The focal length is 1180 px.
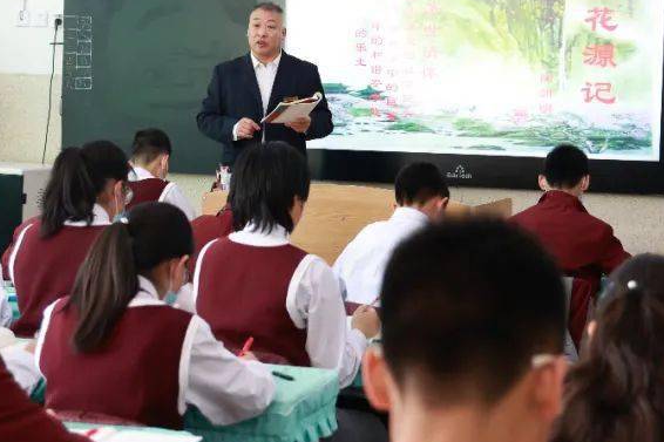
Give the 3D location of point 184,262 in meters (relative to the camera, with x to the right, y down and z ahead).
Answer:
(-0.32, 0.09, 2.52)

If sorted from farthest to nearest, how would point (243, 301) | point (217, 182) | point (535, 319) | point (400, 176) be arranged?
point (217, 182), point (400, 176), point (243, 301), point (535, 319)

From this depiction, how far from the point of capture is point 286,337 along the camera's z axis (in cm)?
313

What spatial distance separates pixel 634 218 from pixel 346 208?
1511 millimetres

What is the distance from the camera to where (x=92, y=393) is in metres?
2.40

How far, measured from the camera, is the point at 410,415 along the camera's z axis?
100cm

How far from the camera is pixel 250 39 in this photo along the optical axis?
541 centimetres

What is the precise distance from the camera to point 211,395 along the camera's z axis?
247 cm

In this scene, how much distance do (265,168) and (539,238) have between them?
218 centimetres

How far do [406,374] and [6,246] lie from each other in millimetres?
5760

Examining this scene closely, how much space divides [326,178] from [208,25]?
106cm

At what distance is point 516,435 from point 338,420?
7.75 ft

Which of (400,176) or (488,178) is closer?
(400,176)

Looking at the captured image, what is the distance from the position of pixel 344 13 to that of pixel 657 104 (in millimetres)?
1629

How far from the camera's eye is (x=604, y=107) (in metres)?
5.77

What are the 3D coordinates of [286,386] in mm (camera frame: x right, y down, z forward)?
(-104, 375, 2700)

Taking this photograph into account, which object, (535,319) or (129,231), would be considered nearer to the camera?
(535,319)

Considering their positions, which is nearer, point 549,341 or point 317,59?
point 549,341

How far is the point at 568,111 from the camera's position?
5.84 m

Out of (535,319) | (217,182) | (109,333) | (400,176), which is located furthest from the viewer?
(217,182)

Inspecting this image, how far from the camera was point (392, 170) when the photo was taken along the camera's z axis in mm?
6121

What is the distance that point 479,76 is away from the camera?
234 inches

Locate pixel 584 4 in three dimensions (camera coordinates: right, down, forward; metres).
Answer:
(1.21, -1.04, 5.74)
